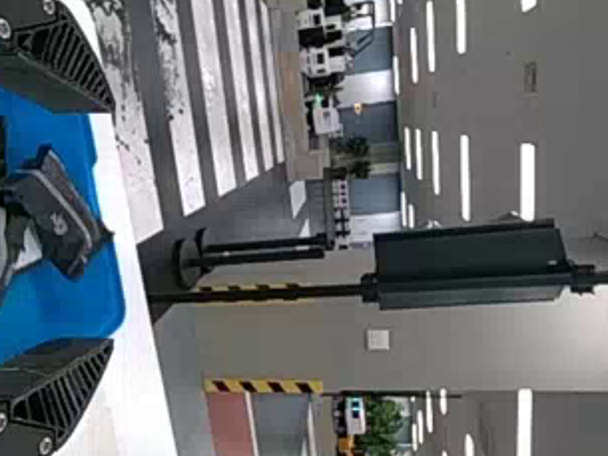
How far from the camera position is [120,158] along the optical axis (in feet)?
6.662

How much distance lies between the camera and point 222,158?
361.8 cm

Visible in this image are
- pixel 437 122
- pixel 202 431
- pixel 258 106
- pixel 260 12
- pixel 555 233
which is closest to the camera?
pixel 555 233

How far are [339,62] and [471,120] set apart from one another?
469.8 centimetres

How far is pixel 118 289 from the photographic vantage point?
51.5 centimetres

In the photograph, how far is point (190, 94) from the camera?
299.3 centimetres

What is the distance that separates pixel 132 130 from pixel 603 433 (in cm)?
373.5

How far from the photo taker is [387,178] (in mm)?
12404

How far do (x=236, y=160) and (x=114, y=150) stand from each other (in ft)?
11.210

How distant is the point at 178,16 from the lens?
2.837m

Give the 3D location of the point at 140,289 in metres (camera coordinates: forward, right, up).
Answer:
(0.710, -0.278, -0.105)

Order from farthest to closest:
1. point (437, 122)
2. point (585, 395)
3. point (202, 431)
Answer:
point (437, 122) → point (585, 395) → point (202, 431)

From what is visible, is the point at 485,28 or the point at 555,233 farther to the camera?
the point at 485,28

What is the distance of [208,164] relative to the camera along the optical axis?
3277mm

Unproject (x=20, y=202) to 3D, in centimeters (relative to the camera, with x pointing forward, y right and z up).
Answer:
(39.2, -27.3, 2.5)

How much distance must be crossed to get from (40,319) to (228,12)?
4.188 m

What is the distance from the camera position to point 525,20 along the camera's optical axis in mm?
4094

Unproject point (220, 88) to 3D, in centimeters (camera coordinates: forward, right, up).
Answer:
(365.5, -72.7, 120.5)

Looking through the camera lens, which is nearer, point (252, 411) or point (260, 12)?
point (252, 411)

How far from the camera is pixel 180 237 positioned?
8.799ft

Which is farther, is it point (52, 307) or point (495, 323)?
point (495, 323)

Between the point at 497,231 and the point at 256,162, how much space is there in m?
3.369

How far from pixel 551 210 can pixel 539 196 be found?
285 mm
